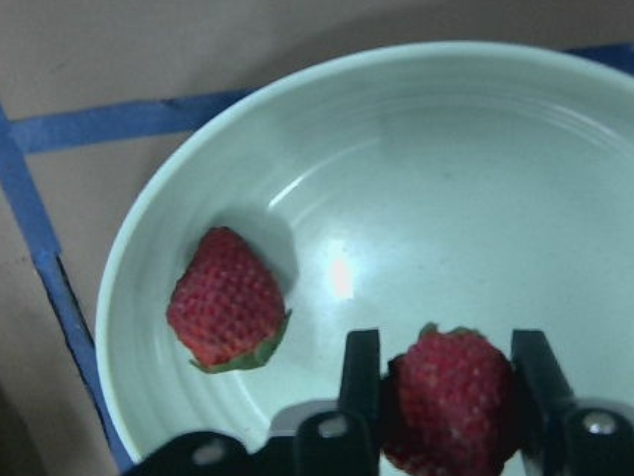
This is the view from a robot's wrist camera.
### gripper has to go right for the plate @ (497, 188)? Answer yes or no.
yes

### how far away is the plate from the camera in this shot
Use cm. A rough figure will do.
19

